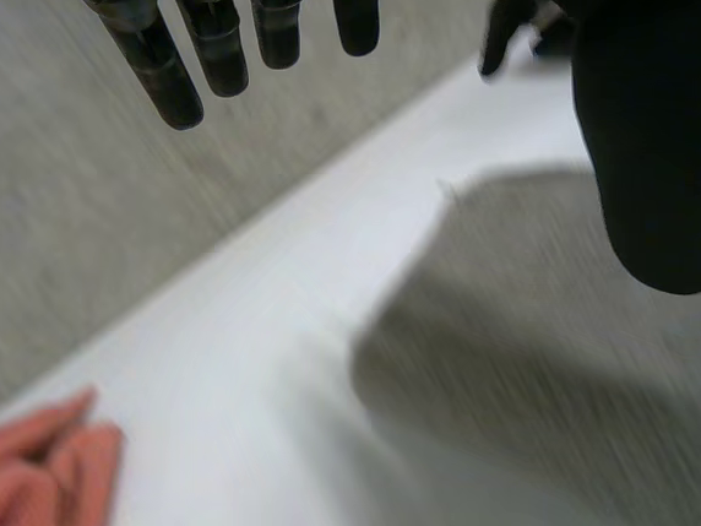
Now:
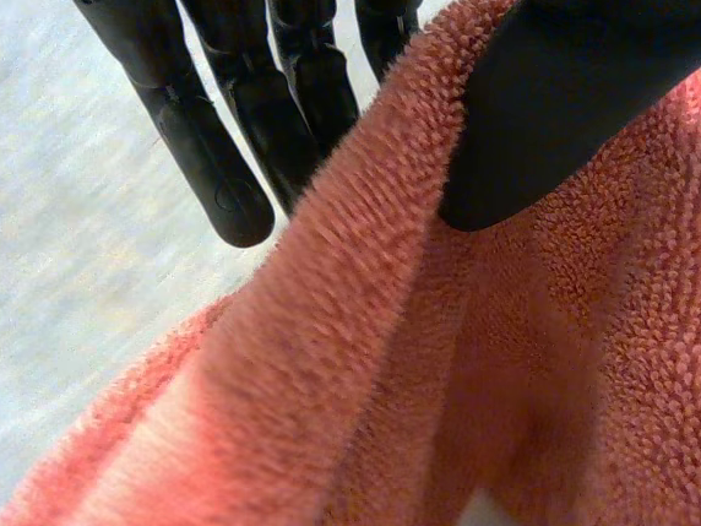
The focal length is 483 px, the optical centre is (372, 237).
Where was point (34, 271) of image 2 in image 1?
out of view
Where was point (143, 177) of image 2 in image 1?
out of view
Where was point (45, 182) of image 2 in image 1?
out of view
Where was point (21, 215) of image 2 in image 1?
out of view
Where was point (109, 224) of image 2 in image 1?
out of view
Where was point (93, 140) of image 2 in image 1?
out of view
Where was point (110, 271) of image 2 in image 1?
out of view
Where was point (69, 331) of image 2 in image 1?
out of view
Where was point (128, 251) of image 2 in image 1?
out of view
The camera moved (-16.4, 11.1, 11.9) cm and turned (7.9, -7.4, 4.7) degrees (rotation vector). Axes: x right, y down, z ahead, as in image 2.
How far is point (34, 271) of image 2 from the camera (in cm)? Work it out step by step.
Match in image 1: out of view, so can't triangulate
Depth: about 43.3 cm
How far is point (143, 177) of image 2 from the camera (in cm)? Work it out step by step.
Match in image 1: out of view, so can't triangulate
Depth: about 46.8 cm
